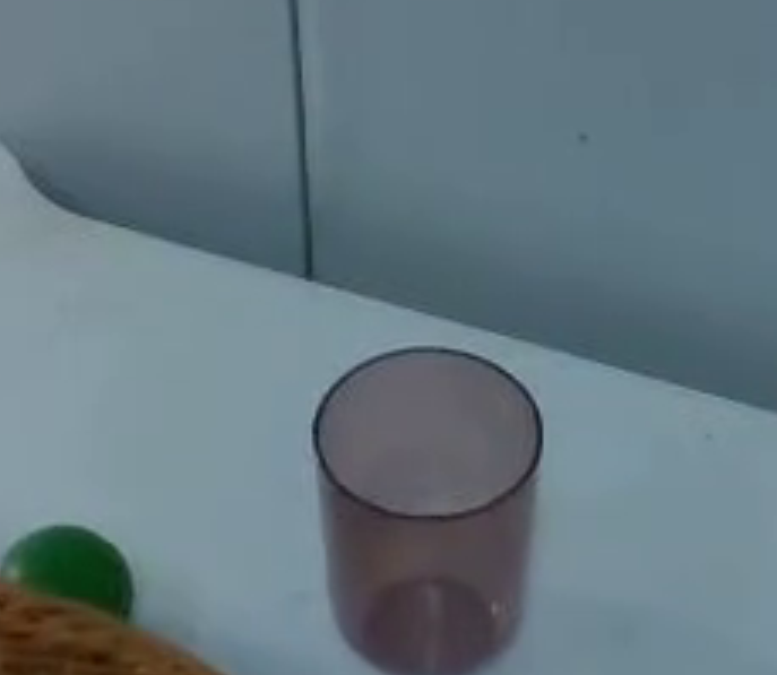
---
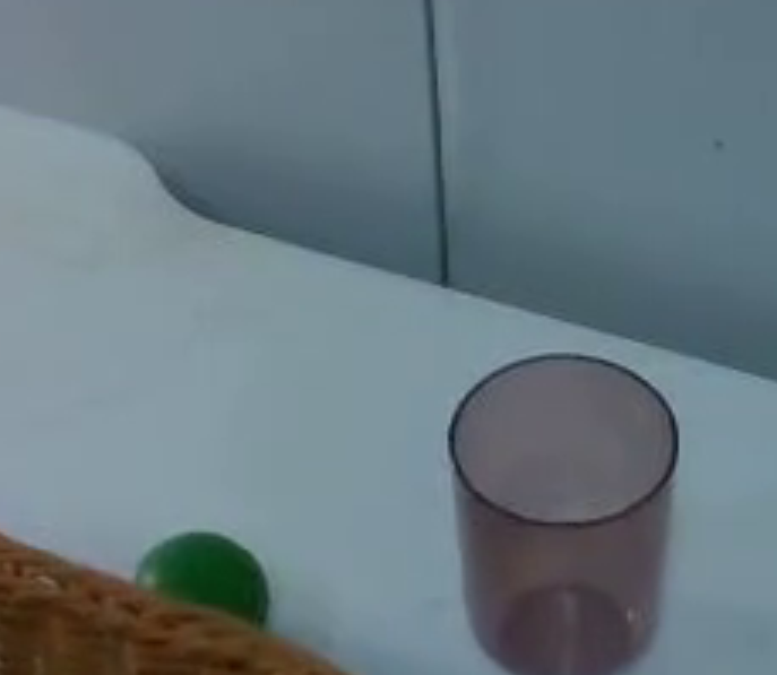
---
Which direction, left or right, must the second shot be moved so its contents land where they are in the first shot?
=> left
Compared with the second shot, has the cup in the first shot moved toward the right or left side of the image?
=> left
